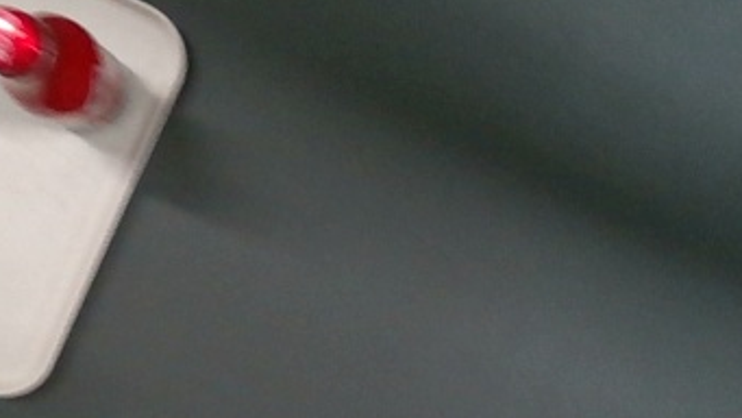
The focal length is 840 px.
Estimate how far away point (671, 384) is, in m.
0.586
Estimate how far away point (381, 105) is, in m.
0.552
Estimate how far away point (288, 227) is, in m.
0.556
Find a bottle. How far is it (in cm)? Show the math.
Position in the image: (57, 70)
Opposite edges: (14, 97), (82, 29)
Apparent size = sqrt((82 - 14)^2 + (97 - 29)^2) = 96 px
Real size ≈ 4.8 cm
Depth = focal length * real size / apparent size = 840 * 4.8 / 96 = 42.0 cm
